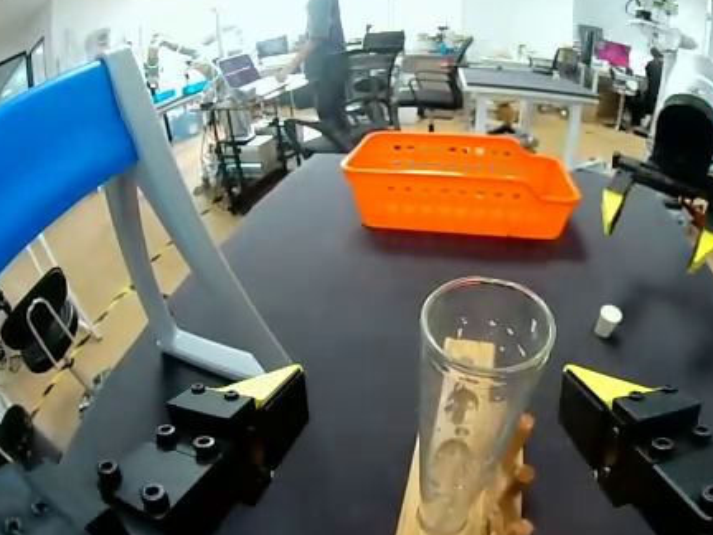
**camera to point 694,227 longer than camera to point 619,516?
A. Yes B. No**
A

**camera to point 281,126 longer than camera to point 410,451?
A. Yes B. No**
A

**camera to point 268,139 longer than camera to point 581,492?
A. No B. Yes**
B

**From the camera, how far is point 614,466?
A. 5.7 centimeters B. 3.0 centimeters**
A

